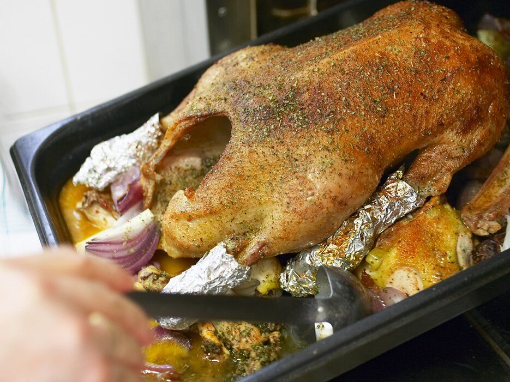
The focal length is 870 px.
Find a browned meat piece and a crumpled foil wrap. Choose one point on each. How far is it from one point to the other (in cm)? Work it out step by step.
Browned meat piece: pixel (331, 129), depth ≈ 64.9 cm
Crumpled foil wrap: pixel (352, 235), depth ≈ 67.1 cm
Difference in the image plane ≈ 8.2 cm
Depth difference = 67.1 - 64.9 = 2.2 cm
Straight-line distance = sqrt(difference in the image plane^2 + depth difference^2) = sqrt(8.2^2 + 2.2^2) = 8.5 cm
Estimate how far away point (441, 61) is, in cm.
67.8
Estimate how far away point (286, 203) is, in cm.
64.3
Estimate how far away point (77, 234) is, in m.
0.739
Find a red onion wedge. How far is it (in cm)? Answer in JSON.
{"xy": [126, 242], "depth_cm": 69.2}
